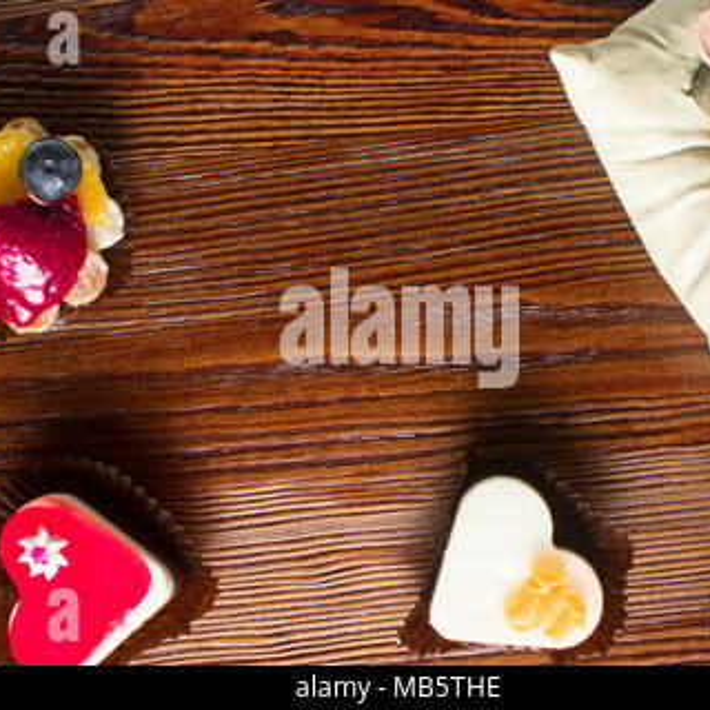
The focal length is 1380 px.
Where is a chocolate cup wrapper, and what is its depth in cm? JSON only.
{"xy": [116, 506], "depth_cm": 37.1}
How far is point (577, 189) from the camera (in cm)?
37.4
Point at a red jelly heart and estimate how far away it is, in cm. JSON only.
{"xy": [76, 582], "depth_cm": 35.3}
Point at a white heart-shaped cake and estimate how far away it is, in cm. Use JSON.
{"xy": [513, 573], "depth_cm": 35.5}
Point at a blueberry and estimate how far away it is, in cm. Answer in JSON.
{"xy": [49, 169], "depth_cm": 33.4}
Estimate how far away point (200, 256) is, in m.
0.375
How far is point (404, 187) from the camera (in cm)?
37.5
